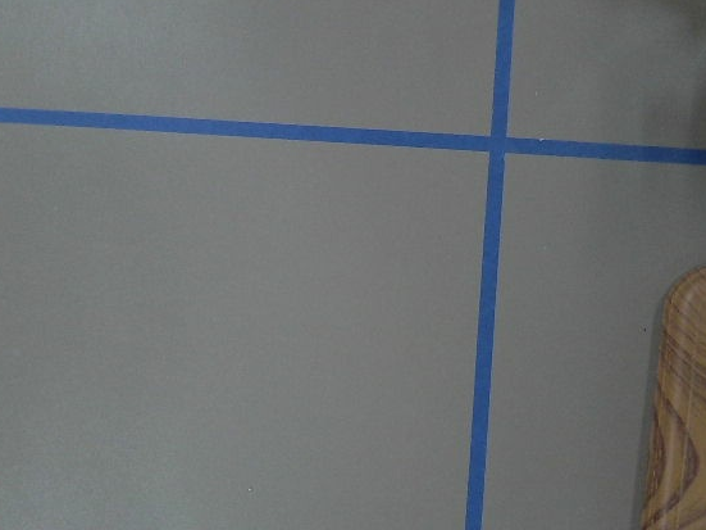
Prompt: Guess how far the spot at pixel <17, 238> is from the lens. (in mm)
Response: 387 mm

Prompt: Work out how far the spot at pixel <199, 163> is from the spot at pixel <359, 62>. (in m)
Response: 0.121 m

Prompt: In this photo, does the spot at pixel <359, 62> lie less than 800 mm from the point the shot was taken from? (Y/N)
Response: Y

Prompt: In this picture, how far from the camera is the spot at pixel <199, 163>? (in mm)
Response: 384 mm

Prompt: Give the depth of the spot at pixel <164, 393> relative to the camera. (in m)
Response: 0.380 m

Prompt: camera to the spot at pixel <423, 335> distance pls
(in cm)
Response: 37.3 cm

